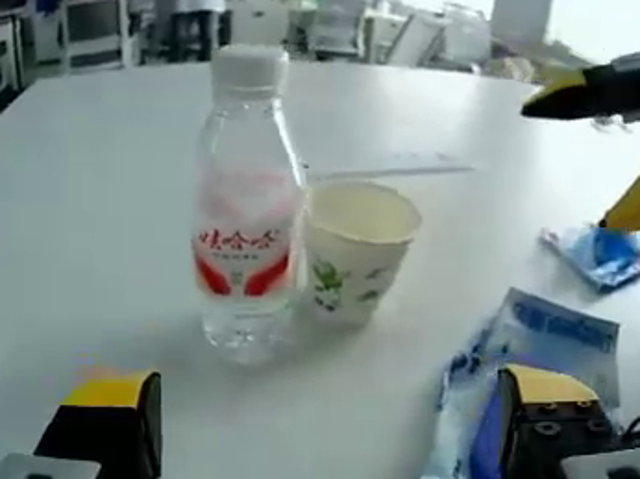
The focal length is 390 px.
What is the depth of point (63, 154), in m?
0.434
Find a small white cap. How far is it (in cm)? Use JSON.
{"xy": [248, 73], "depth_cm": 14.3}
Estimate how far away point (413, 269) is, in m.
0.320
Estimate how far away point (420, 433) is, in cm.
19.4
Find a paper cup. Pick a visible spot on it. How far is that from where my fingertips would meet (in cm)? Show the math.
Where the fingertips would meet: pixel (309, 361), depth: about 12.4 cm
Paper cup: pixel (359, 224), depth: about 26.6 cm
Forward = object depth - fingertip depth = 26.6 - 12.4 = 14.2 cm
Right of the fingertips: about 3.1 cm
Down from the fingertips: about -4.0 cm
Total distance = sqrt(forward^2 + right^2 + down^2) = sqrt(14.2^2 + 3.1^2 + (-4.0)^2) = 15.1 cm
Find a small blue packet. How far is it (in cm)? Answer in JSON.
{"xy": [609, 257], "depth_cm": 34.0}
